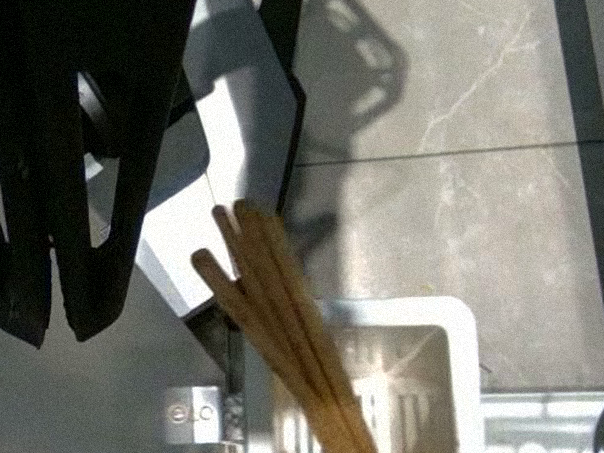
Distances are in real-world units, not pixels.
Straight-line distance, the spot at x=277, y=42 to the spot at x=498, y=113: 0.342m.
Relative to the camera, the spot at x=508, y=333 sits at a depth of 0.881m.
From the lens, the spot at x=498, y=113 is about 0.966m away.
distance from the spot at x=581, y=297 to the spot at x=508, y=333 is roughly 0.082m
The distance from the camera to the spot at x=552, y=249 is 0.909m.
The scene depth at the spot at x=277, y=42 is 0.725m.
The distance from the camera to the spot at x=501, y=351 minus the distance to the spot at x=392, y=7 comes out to -0.147m.
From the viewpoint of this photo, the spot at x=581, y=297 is 0.892m away.
